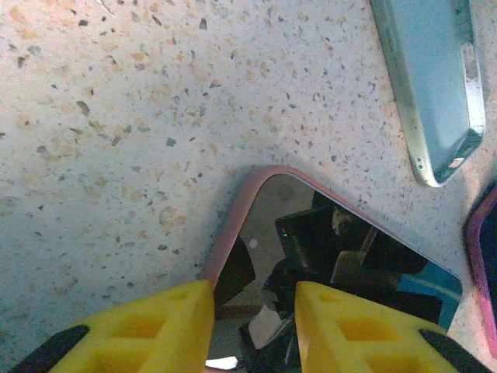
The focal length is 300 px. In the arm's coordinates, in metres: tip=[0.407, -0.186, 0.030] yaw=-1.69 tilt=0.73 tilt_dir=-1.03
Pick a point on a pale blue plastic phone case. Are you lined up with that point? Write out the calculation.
Pale blue plastic phone case: at (435, 78)
Spot straight below the gripper: (240, 290)
Offset right in the picture ≈ 0.136 m
Offset up in the picture ≈ 0.093 m
Picture right, in the arm's axes = (cos(yaw), sin(yaw)) = (cos(-1.69), sin(-1.69)) = (-0.119, -0.993)
Picture up, in the arm's axes = (-sin(yaw), cos(yaw)) = (0.993, -0.119)
Move = offset right · picture right + offset up · picture up = 0.136 · (-0.119, -0.993) + 0.093 · (0.993, -0.119) = (0.076, -0.146) m
New position = tip + move = (0.407, -0.186) + (0.076, -0.146) = (0.483, -0.332) m
Length of the move = √(0.076² + (-0.146)²) = 0.165 m
Lined up (within 0.02 m)? 0.165 ≥ 0.02, so no
